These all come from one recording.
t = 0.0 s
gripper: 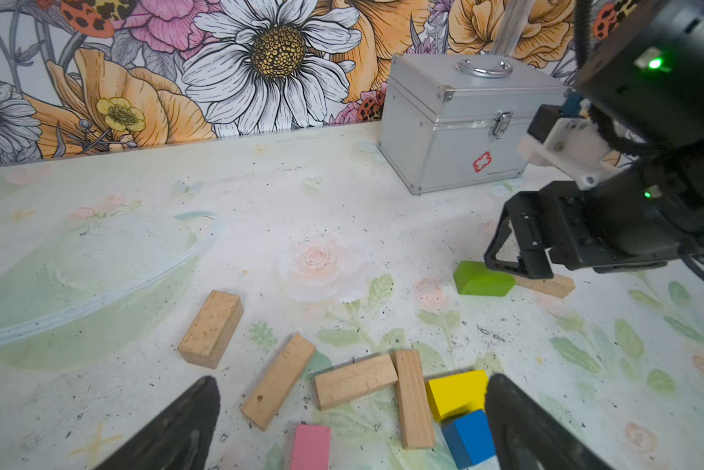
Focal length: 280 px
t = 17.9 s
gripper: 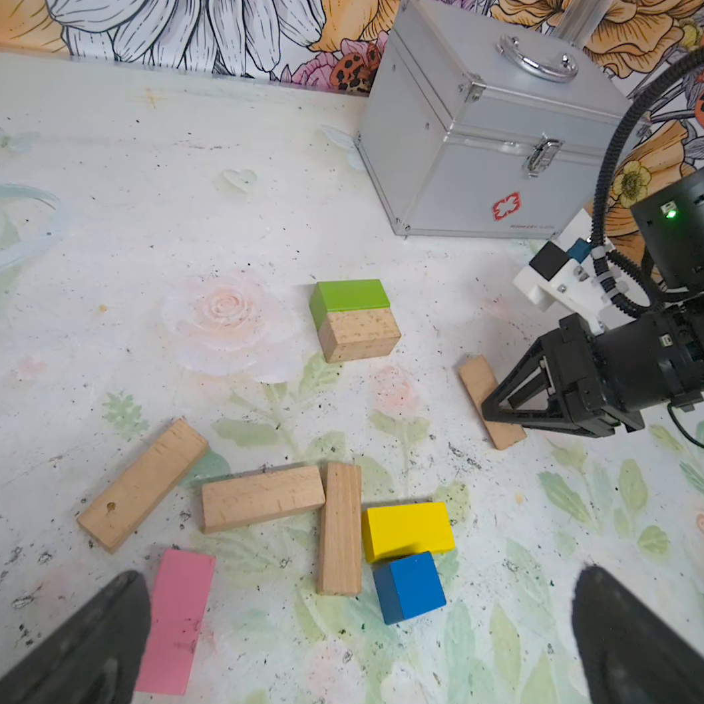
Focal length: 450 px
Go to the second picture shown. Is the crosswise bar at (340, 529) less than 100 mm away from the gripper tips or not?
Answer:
Nope.
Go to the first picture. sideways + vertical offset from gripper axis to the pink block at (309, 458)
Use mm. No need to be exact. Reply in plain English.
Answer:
Getting the TCP in line with the pink block at (309, 458) takes 33 mm to the left and 150 mm down.
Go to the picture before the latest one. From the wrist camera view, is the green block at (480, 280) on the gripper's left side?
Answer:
Nope.
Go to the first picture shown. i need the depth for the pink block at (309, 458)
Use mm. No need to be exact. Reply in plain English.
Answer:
Along the camera's viewing axis, the pink block at (309, 458) is 211 mm out.
